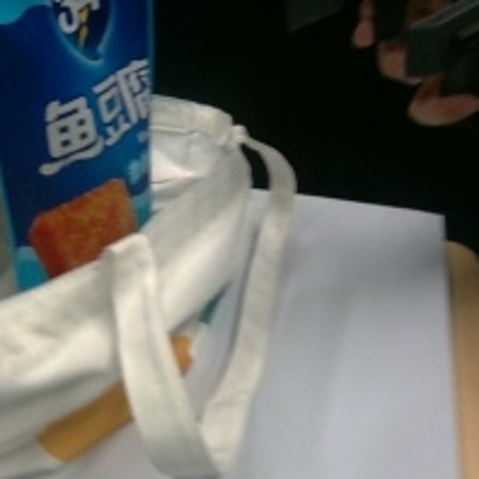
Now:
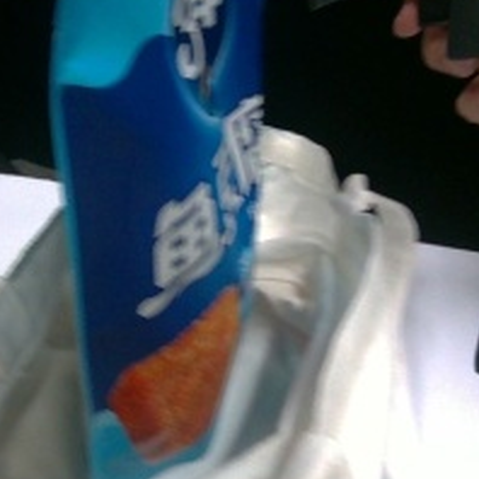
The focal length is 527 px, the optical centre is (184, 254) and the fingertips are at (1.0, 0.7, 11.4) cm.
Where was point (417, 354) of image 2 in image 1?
[290, 270]
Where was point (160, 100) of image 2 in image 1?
[44, 40]
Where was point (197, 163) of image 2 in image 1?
[76, 84]
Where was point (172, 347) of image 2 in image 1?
[71, 206]
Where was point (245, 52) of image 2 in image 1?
[128, 30]
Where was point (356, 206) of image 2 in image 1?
[230, 145]
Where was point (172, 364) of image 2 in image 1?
[72, 220]
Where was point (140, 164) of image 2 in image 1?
[32, 71]
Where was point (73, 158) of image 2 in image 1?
out of view
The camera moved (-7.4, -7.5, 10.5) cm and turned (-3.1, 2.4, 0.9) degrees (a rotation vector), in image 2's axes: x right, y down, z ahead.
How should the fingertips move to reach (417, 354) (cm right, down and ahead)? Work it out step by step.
Match in image 1: (290, 270)
Lens distortion: small
Without the rotation = (290, 270) rotated by (3.1, -2.4, -0.9) degrees = (267, 240)
Parallax in x = 267 - 417 = -150 px
Pixels from centre = 267 - 184 = 83 px
Depth = (focal length × move right - pixels from centre × move ahead) / parallax = (527 × (-7.4) - 83 × 10.5) / (-150) = (-3899.8 - 871.5) / (-150) = -4771.3 / (-150) = 31.8 cm
Right of the camera = (x - centre x) × depth / focal length = (417 - 184) × 31.8 / 527 = 14.1 cm
Down from the camera = (y - centre y) × depth / focal length = (354 - 254) × 31.8 / 527 = 6.0 cm
From the fingertips = (right, down, depth) - fingertips = (14.1, 6.0, 31.8) - (1.0, 0.7, 11.4) = (13.1, 5.3, 20.4) cm
Would closing now pinch that exact spot? no
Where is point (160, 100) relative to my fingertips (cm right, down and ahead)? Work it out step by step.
Match in image 1: (44, 40)
Lens distortion: small
Without the rotation = (44, 40) rotated by (3.1, -2.4, -0.9) degrees = (13, 6)
Parallax in x = 13 - 160 = -147 px
Pixels from centre = 13 - 184 = -171 px
Depth = (focal length × move right - pixels from centre × move ahead) / parallax = (527 × (-7.4) - (-171) × 10.5) / (-147) = (-3899.8 - (-1795.5)) / (-147) = -2104.3 / (-147) = 14.3 cm
Right of the camera = (x - centre x) × depth / focal length = (160 - 184) × 14.3 / 527 = -0.7 cm
Down from the camera = (y - centre y) × depth / focal length = (100 - 254) × 14.3 / 527 = -4.2 cm
From the fingertips = (right, down, depth) - fingertips = (-0.7, -4.2, 14.3) - (1.0, 0.7, 11.4) = (-1.7, -4.9, 2.9) cm
Would closing now pinch that exact spot? no
